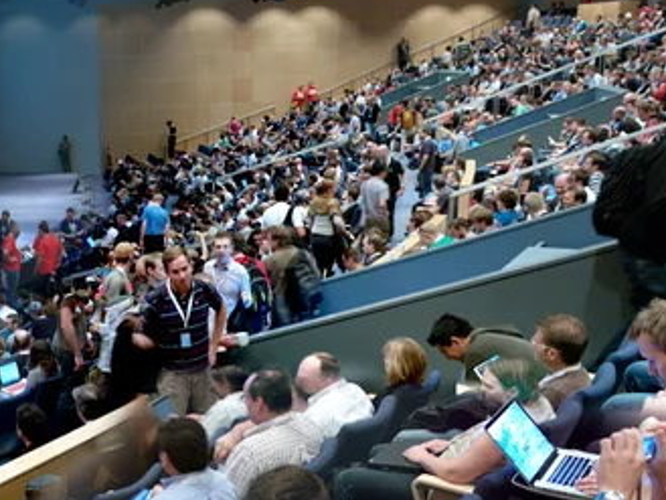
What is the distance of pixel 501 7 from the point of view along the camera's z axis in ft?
119

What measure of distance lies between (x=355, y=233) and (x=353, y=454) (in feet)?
23.9

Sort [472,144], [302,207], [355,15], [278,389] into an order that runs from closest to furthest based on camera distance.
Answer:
[278,389]
[302,207]
[472,144]
[355,15]

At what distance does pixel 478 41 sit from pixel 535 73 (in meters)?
11.7

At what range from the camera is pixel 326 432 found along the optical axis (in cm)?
433

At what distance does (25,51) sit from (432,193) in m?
18.0

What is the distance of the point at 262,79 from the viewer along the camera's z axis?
3014cm

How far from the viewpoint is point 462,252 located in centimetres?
729

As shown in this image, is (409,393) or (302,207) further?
(302,207)

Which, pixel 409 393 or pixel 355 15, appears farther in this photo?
pixel 355 15

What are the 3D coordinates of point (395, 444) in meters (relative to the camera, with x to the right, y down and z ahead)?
(0.23, 0.78, 4.07)

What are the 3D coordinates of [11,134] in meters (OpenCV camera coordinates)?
(-9.32, -3.40, 28.06)

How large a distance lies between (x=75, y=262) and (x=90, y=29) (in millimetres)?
14589

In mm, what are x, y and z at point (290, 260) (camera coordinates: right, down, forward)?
(-361, 85, 7744)

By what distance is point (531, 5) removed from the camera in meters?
37.4

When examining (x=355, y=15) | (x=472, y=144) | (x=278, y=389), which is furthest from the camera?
(x=355, y=15)

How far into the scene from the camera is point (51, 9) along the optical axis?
27.6 m

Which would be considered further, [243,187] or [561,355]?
[243,187]

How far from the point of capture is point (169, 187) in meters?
19.8

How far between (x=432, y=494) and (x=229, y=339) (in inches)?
108

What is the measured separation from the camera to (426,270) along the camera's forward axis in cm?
755

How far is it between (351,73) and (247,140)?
792cm

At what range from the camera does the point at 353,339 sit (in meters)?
6.39
